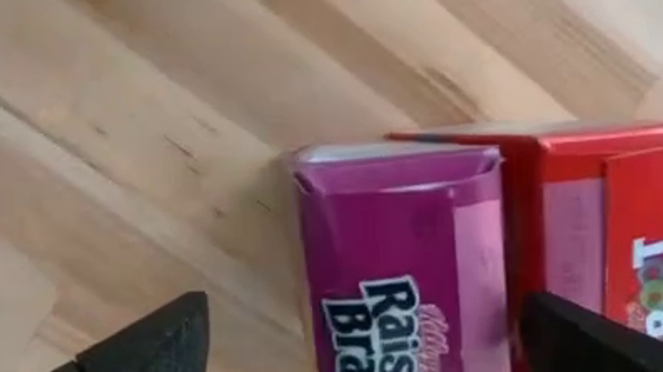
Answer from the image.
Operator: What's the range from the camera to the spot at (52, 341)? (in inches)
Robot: 8.5
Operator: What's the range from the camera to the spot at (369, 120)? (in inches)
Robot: 8.8
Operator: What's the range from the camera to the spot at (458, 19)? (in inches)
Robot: 8.9
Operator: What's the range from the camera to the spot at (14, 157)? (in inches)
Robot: 8.2
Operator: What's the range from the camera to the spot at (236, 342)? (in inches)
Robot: 8.9
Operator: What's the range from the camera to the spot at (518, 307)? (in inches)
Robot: 4.4
